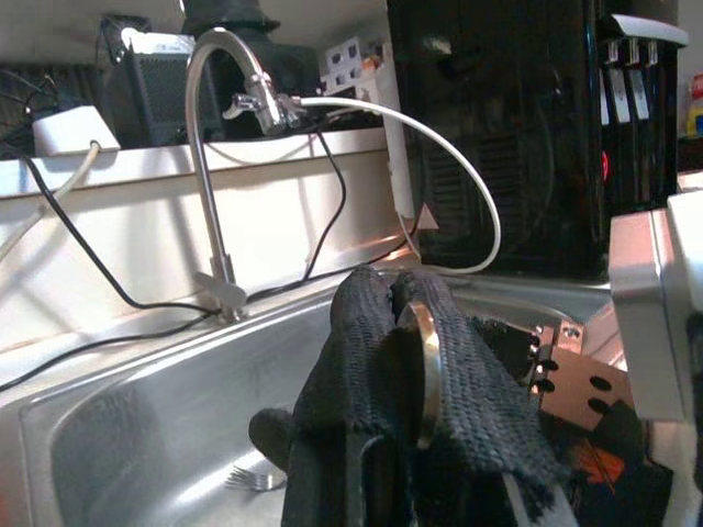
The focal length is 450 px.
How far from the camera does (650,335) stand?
102mm

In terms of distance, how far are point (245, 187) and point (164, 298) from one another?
7.76 inches

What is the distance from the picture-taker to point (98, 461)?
428mm

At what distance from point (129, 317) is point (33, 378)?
0.118 meters

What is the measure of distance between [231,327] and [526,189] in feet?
1.397

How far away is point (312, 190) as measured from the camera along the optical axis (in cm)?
75.0

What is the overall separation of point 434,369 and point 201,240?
2.018 feet

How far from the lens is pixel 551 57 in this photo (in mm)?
510

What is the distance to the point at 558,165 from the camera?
0.541m

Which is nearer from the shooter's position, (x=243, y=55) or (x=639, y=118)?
(x=243, y=55)

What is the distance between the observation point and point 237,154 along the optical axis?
62.4cm

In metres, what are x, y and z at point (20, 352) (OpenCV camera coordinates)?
(-0.383, 0.100, 0.507)

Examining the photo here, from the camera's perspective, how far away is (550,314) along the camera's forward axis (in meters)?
0.496

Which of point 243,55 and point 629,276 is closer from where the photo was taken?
point 629,276

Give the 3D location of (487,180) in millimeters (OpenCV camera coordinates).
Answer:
(184, -118, 614)

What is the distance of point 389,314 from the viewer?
81 mm

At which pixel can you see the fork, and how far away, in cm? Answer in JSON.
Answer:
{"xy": [250, 477], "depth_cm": 55.4}
